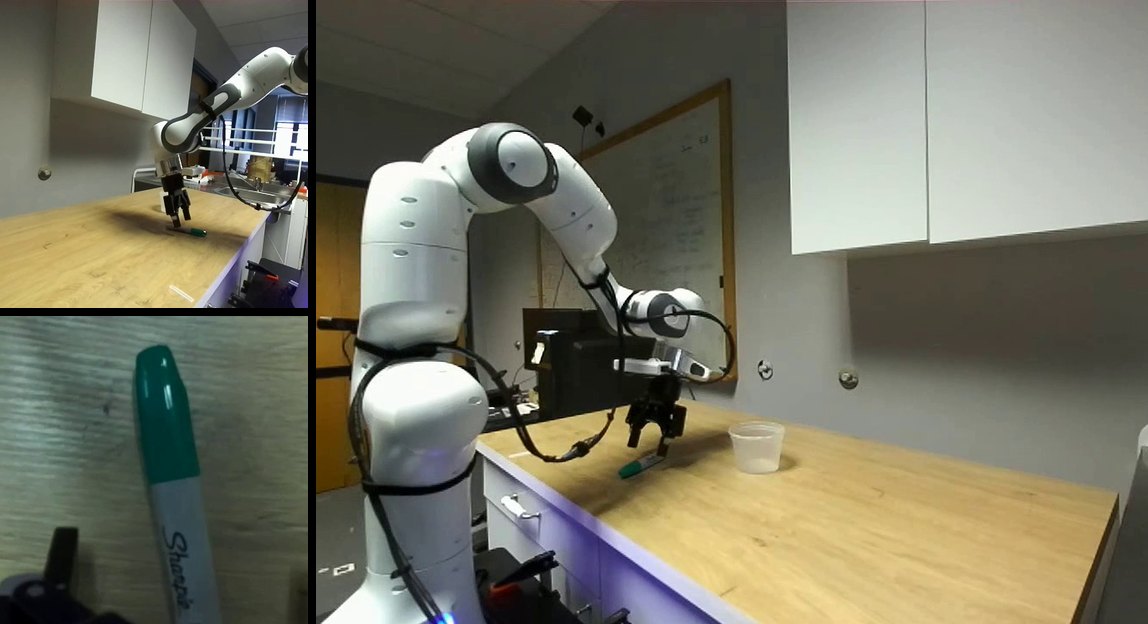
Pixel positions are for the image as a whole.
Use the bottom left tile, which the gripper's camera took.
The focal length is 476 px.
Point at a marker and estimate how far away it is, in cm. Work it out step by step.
Pixel: (180, 503)
Edges: (149, 505), (202, 496)
Span in the image = √((202 - 149)² + (505 - 496)²) = 54 px
Actual span ≈ 2.0 cm
Distance from the camera = focal length · actual span / span in the image = 476 · 2.0 / 54 = 17.6 cm
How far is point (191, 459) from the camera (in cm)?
17.5
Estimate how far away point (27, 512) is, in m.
0.192
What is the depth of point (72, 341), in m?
0.192
